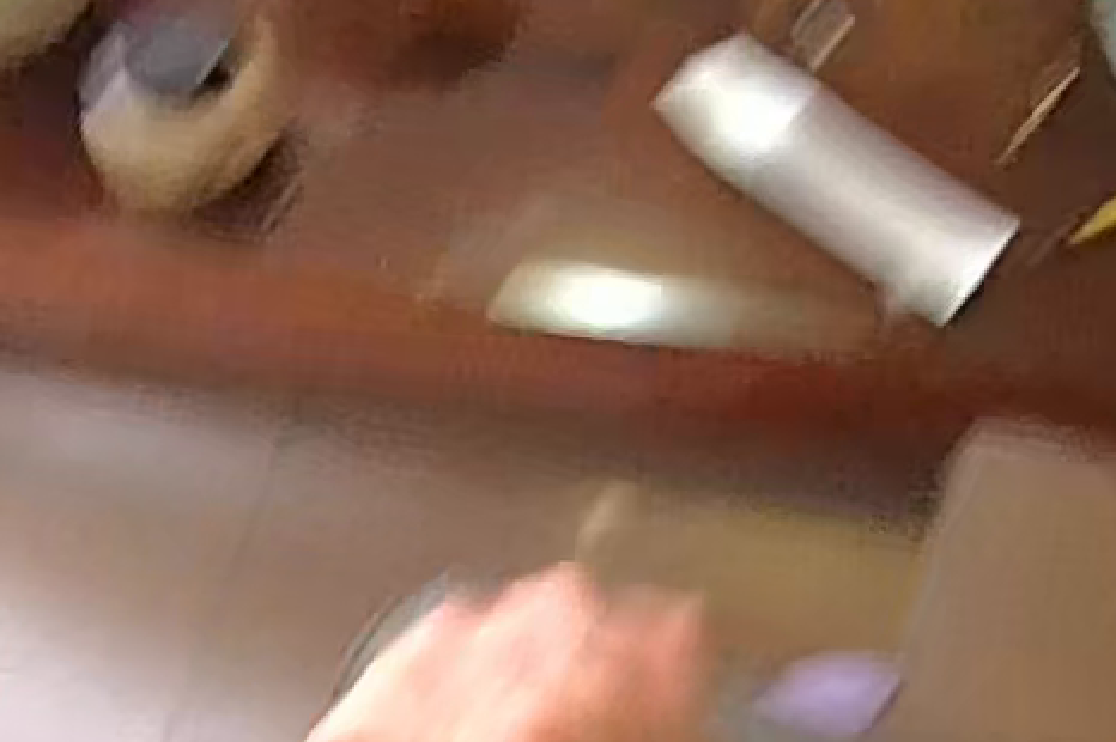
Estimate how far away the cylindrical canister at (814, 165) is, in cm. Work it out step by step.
Edge pixels: (675, 73), (982, 286)
Real size ≈ 19.5 cm
Size in the image = √((982 - 675)² + (286 - 73)²) = 374 px
Focal length ≈ 1370 px
Distance = focal length × real size / size in the image = 1370 × 19.5 / 374 = 71.4 cm
